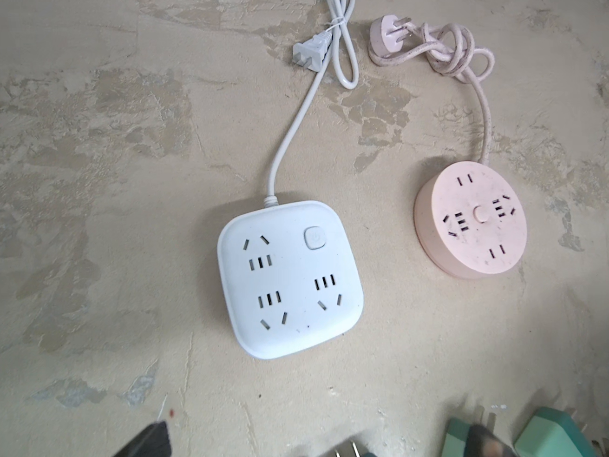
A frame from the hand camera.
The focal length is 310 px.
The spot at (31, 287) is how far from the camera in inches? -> 8.6 inches
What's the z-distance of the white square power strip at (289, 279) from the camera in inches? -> 8.8 inches
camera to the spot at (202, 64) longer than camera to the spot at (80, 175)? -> yes
